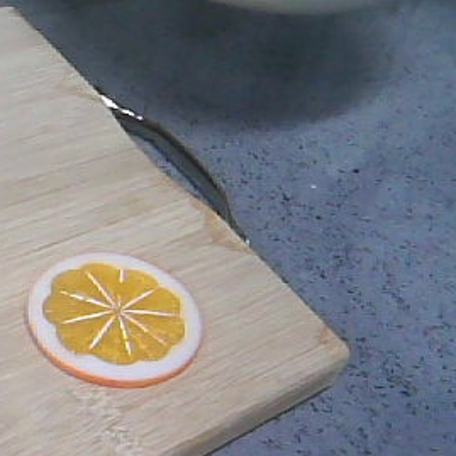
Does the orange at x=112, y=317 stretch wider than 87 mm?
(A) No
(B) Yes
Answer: A
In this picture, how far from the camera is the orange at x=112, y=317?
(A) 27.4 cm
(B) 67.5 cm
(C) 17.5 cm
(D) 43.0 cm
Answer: A
